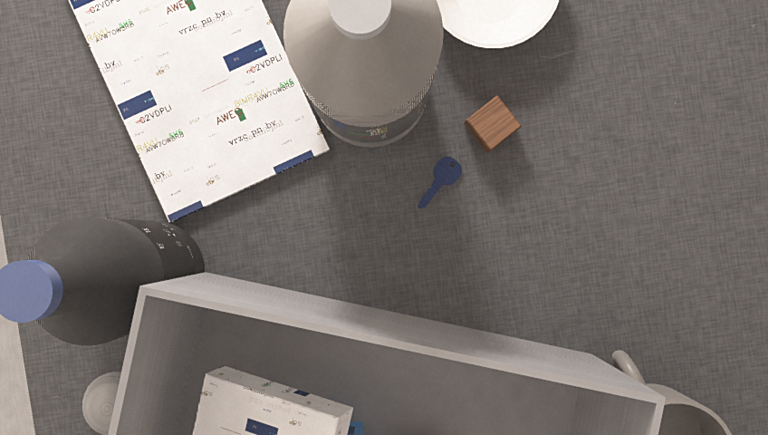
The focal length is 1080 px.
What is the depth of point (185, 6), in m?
0.82
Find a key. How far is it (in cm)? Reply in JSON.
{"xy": [442, 178], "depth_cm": 82.2}
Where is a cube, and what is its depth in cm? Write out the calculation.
Location: (492, 124)
Endpoints: (475, 137), (509, 110)
Apparent span = √((509 - 475)² + (137 - 110)²) = 43 px
Real span ≈ 3.2 cm
Depth = focal length · real span / apparent span = 1080 · 3.2 / 43 = 80.4 cm
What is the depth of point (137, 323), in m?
0.60
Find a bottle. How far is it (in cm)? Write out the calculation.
Location: (365, 63)
Endpoints: (294, 73), (434, 73)
Apparent span = 434 - 294 = 140 px
Real span ≈ 7.6 cm
Depth = focal length · real span / apparent span = 1080 · 7.6 / 140 = 58.6 cm
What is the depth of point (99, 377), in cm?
79.5
